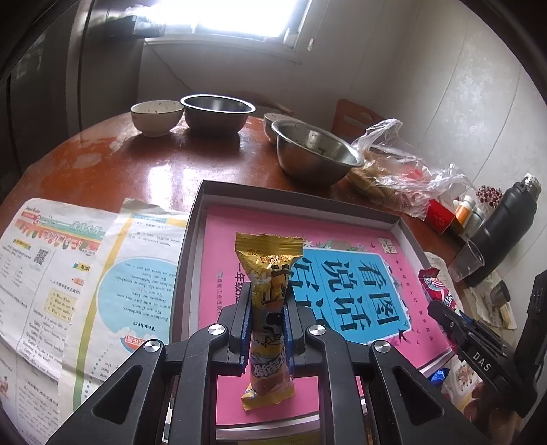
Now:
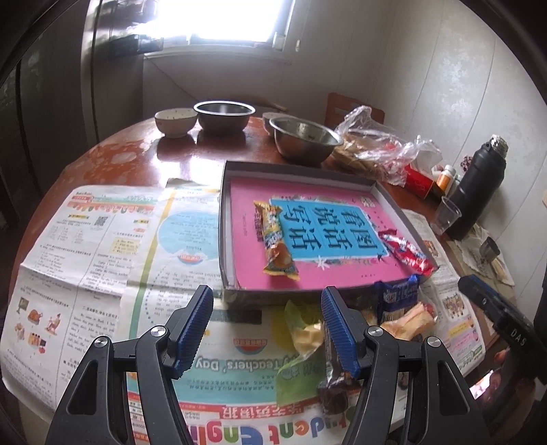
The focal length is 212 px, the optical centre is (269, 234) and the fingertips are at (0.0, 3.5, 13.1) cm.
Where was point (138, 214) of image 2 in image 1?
[81, 253]
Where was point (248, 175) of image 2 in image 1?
[233, 202]
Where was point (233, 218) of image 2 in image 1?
[204, 277]
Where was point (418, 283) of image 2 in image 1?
[444, 380]
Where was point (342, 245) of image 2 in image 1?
[359, 324]
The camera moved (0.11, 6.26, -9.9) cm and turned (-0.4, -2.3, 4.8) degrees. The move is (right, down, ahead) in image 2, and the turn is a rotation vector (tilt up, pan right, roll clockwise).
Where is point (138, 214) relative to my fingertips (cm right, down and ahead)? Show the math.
Same point in image 1: (81, 253)
Lens distortion: too large to triangulate
Estimated depth ≈ 25.6 cm
Right of the camera ≈ -18.3 cm
Down from the camera ≈ -2.9 cm
Offset = (right, down, depth) − fingertips = (-18.3, -2.9, 25.6) − (0.0, 3.5, 13.1) = (-18.3, -6.4, 12.5) cm
Between the fingers? no
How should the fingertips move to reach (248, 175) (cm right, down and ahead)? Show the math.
Same point in image 1: (233, 202)
Lens distortion: too large to triangulate
Estimated depth ≈ 33.5 cm
Right of the camera ≈ -3.4 cm
Down from the camera ≈ -9.7 cm
Offset = (right, down, depth) − fingertips = (-3.4, -9.7, 33.5) − (0.0, 3.5, 13.1) = (-3.4, -13.2, 20.4) cm
Between the fingers? no
